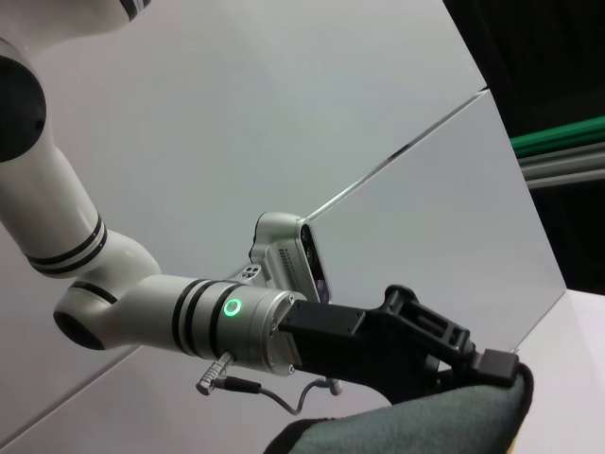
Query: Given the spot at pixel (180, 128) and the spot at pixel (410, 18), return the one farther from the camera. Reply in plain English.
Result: The spot at pixel (410, 18), by depth.
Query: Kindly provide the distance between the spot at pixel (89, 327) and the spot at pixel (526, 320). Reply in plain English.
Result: Straight line: 71.7 cm.
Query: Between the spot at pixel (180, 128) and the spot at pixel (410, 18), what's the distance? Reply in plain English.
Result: Straight line: 37.4 cm.
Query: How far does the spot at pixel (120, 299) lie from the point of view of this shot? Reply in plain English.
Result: 44.7 cm or so.
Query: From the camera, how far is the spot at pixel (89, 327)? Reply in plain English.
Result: It's about 45.1 cm away.
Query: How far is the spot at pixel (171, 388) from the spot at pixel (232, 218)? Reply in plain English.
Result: My estimate is 20.4 cm.
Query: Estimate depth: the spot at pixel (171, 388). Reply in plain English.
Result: That's 64.4 cm.
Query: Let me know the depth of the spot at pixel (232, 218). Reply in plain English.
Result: 68.7 cm.
